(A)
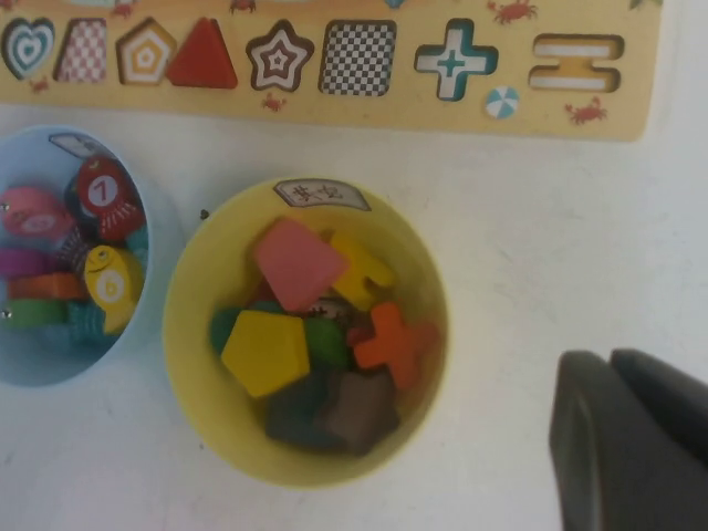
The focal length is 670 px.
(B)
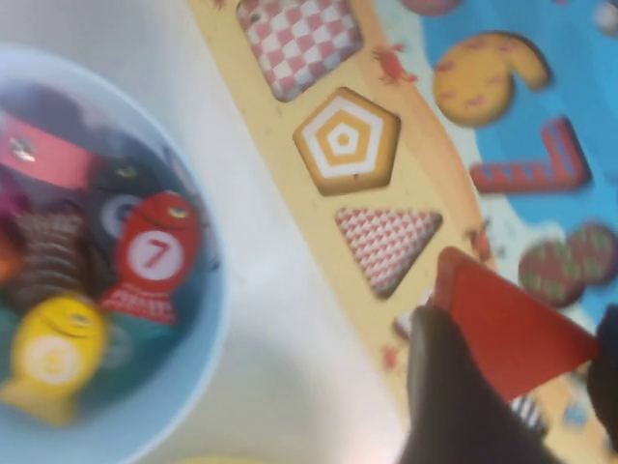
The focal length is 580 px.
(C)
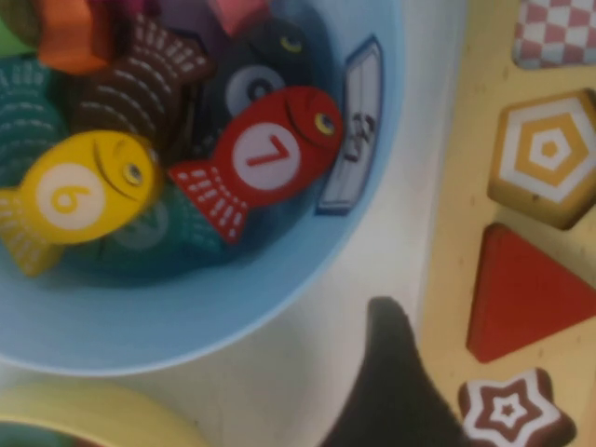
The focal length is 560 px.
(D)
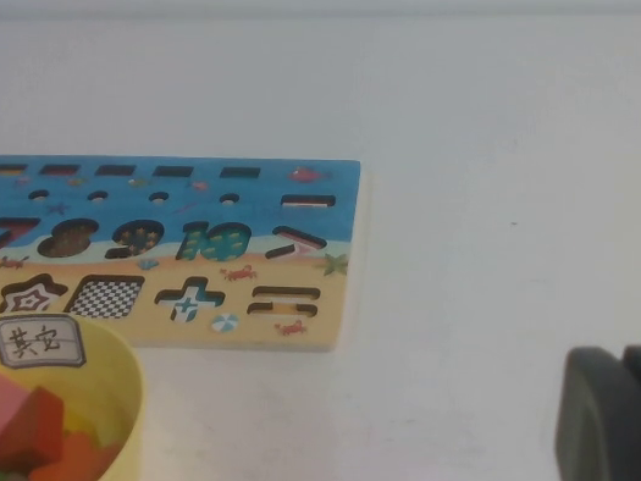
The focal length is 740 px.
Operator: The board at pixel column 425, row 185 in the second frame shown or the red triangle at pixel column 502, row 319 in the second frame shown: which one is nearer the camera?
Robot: red triangle
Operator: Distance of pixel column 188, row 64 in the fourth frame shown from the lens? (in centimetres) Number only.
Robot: 66.4
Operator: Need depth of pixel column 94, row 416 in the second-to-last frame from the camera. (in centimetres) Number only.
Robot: 12.6
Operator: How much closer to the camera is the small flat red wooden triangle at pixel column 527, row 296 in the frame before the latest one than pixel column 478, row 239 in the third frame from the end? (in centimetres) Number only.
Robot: 6.6
